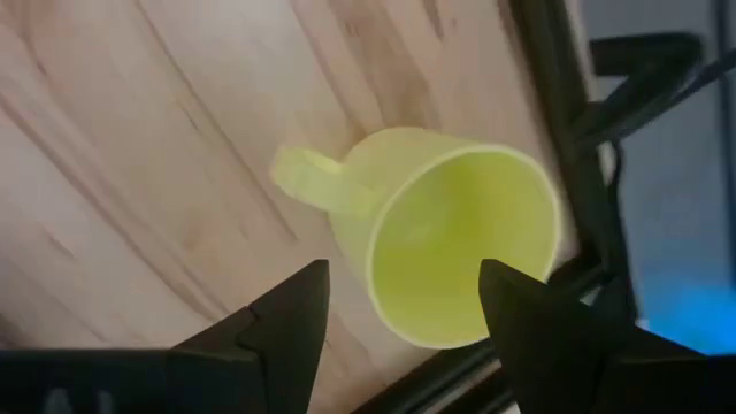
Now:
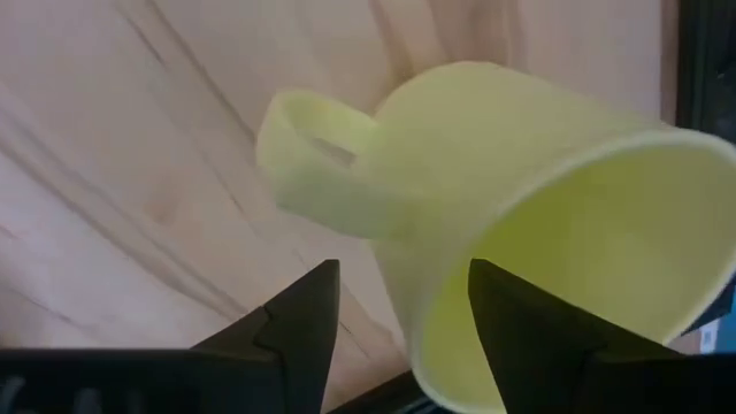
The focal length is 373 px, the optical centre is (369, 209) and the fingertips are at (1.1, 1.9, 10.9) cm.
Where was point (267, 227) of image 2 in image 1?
[267, 250]
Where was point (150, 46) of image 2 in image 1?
[193, 121]
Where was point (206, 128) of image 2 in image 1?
[226, 177]
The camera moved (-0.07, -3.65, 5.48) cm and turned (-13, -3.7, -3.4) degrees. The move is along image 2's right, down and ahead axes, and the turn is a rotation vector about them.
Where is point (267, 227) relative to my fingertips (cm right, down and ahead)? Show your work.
In image 1: (267, 250)
Lens distortion: small
Without the rotation = (267, 250) rotated by (13, 3.7, 3.4) degrees = (293, 160)
Parallax in y = 160 − 227 = -67 px
Pixels from centre = 160 − 209 = -49 px
Depth = (focal length × move down − pixels from centre × move ahead) ÷ parallax = (373 × (-3.65) − (-49) × 5.48) ÷ (-67) = (-1361.45 − (-268.52)) ÷ (-67) = -1092.93 ÷ (-67) = 16.3 cm
Right of the camera = (x − centre x) × depth ÷ focal length = (267 − 369) × 16.3 ÷ 373 = -4.5 cm
Down from the camera = (y − centre y) × depth ÷ focal length = (227 − 209) × 16.3 ÷ 373 = 0.8 cm
From the fingertips = (right, down, depth) − fingertips = (-4.5, 0.8, 16.3) − (1.1, 1.9, 10.9) = (-5.6, -1.1, 5.4) cm
Would closing now pinch that exact spot? no
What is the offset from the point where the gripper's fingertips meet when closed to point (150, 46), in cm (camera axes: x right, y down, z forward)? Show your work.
In image 1: (193, 121)
Lens distortion: small
Without the rotation = (193, 121) rotated by (13, 3.7, 3.4) degrees = (216, 18)
Parallax in x = 216 − 150 = 66 px
Pixels from centre = 216 − 369 = -153 px
Depth = (focal length × move right − pixels from centre × move ahead) ÷ parallax = (373 × (-0.07) − (-153) × 5.48) ÷ 66 = (-26.11 − (-838.44)) ÷ 66 = 812.33 ÷ 66 = 12.3 cm
Right of the camera = (x − centre x) × depth ÷ focal length = (150 − 369) × 12.3 ÷ 373 = -7.2 cm
Down from the camera = (y − centre y) × depth ÷ focal length = (46 − 209) × 12.3 ÷ 373 = -5.4 cm
From the fingertips = (right, down, depth) − fingertips = (-7.2, -5.4, 12.3) − (1.1, 1.9, 10.9) = (-8.3, -7.3, 1.4) cm
Would closing now pinch that exact spot? no
